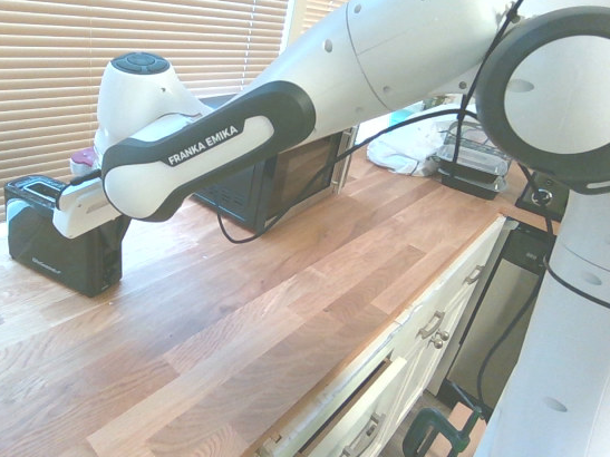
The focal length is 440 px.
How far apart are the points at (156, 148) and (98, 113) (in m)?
0.157
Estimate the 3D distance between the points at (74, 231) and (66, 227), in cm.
1.5
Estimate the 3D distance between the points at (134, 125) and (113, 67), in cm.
7.1
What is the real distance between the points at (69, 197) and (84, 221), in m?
0.047
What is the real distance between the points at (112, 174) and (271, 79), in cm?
19.7
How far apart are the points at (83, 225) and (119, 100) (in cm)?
19.9
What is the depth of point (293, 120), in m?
0.387
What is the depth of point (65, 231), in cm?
60.3
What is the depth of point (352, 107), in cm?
39.6
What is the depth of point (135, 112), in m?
0.529
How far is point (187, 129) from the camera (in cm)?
42.7
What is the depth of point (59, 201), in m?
0.574
